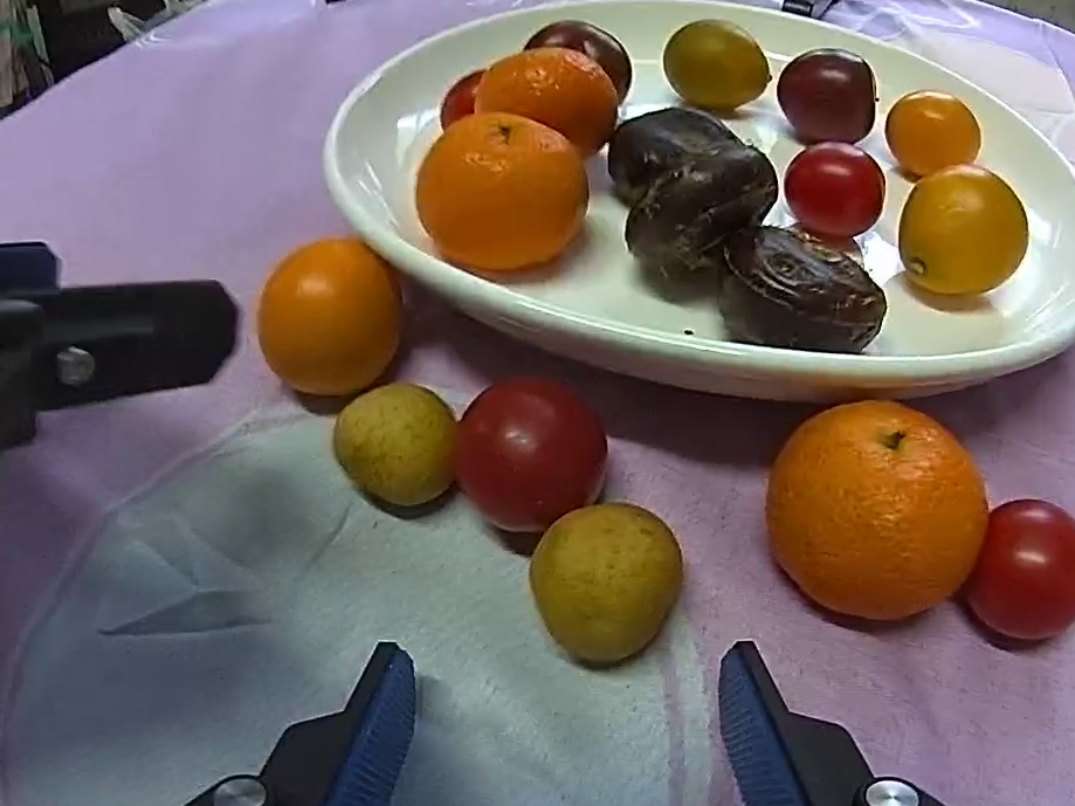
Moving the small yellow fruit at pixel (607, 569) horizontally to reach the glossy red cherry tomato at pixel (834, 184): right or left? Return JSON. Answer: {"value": "right"}
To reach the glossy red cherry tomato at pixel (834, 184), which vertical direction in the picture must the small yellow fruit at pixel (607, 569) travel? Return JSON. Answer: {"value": "up"}
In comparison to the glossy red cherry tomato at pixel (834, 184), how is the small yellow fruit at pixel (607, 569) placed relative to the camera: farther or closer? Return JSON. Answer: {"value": "closer"}
